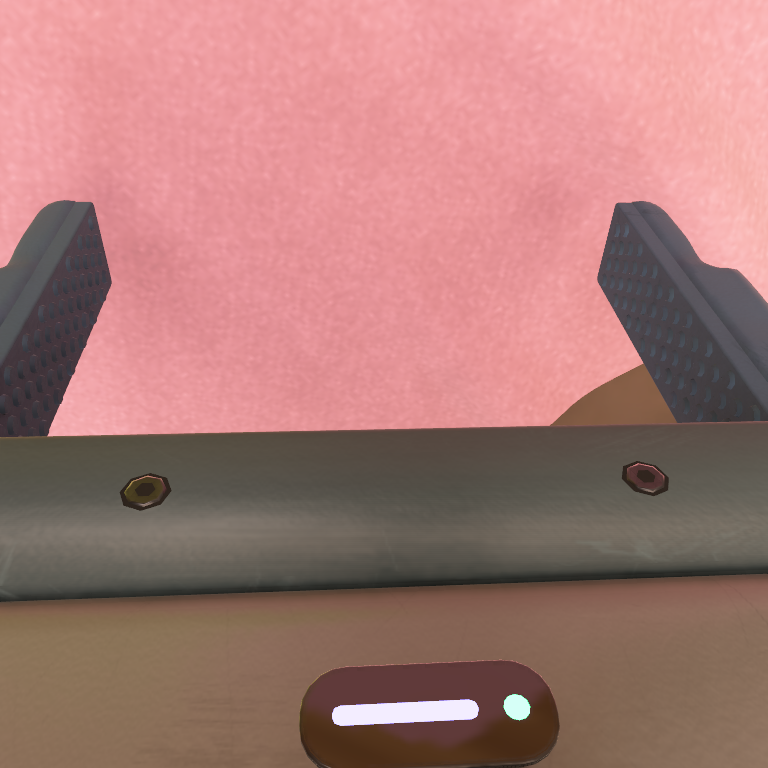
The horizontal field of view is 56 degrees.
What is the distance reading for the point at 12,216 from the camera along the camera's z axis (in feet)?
0.583

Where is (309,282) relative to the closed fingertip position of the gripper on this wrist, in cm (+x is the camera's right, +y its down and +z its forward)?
(-1.5, 0.4, 3.3)

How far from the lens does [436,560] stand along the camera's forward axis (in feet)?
0.216

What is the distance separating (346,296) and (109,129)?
0.070m

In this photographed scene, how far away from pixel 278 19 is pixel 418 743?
0.149m

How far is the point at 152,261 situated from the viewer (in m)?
0.188

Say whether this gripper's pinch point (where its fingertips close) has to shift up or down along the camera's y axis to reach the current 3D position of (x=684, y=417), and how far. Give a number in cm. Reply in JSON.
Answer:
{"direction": "down", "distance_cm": 3.7}

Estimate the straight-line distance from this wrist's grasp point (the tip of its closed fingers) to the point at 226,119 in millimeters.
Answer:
43

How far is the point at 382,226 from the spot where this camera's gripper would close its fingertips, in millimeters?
27

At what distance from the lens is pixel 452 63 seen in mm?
163

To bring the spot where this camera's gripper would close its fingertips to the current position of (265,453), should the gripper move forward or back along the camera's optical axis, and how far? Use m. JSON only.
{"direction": "back", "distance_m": 0.085}

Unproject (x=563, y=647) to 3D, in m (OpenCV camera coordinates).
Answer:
(0.014, 0.021, 0.059)

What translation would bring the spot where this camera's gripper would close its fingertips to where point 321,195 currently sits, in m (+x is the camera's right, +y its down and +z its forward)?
(-0.010, -0.015, 0.019)

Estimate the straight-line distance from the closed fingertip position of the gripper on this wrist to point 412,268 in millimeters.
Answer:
35

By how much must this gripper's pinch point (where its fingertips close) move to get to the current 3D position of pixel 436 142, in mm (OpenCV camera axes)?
(18, -26, 13)

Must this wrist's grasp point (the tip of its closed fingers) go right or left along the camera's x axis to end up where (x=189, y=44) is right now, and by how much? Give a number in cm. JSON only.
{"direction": "left", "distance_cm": 3.7}

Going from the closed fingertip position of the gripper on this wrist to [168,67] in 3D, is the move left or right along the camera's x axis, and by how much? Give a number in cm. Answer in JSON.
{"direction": "left", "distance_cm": 4.2}

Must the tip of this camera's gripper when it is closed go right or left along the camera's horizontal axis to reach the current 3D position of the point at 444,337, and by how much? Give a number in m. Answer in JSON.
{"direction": "right", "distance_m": 0.022}

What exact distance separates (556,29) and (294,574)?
13.4 centimetres

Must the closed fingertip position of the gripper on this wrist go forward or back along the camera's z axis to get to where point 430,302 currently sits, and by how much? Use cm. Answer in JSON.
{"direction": "forward", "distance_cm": 3.7}
